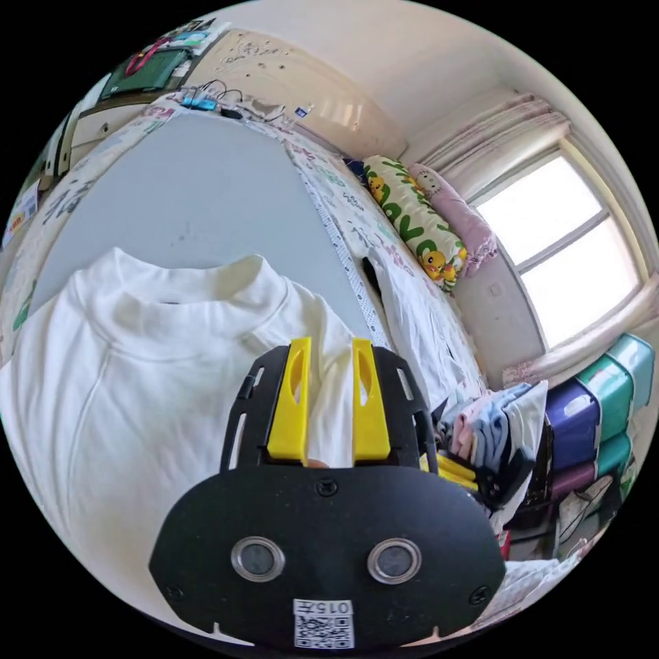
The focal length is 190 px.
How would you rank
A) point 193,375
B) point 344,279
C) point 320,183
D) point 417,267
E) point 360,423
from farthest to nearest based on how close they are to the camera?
point 417,267 > point 320,183 > point 344,279 > point 193,375 > point 360,423

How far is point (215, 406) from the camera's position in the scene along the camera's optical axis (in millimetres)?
130

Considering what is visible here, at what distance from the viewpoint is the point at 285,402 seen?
7.8cm

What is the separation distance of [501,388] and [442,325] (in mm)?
1006

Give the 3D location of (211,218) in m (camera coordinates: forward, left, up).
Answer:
(0.203, 0.162, 0.160)

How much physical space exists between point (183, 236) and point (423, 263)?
1.053 m

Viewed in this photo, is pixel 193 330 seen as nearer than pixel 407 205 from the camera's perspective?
Yes

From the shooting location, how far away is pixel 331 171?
738mm

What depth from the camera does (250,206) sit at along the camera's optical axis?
262mm

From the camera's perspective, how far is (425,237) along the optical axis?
2.854 feet

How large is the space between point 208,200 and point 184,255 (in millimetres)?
129

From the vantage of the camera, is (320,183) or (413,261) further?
(413,261)

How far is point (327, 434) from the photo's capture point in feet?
0.567

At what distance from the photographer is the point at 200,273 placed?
0.162 m

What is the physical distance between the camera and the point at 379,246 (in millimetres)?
562

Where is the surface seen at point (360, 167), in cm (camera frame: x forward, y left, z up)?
(106.3, -21.4, 121.1)

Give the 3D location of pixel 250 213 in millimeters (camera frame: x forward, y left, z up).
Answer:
(257, 129, 197)

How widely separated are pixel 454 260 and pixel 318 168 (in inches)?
32.96

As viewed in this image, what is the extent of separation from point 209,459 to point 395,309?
1.257 feet

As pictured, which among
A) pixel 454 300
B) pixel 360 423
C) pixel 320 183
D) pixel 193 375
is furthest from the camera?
pixel 454 300

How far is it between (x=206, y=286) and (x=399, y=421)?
19.3 centimetres

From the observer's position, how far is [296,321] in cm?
21.2

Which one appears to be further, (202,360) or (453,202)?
(453,202)
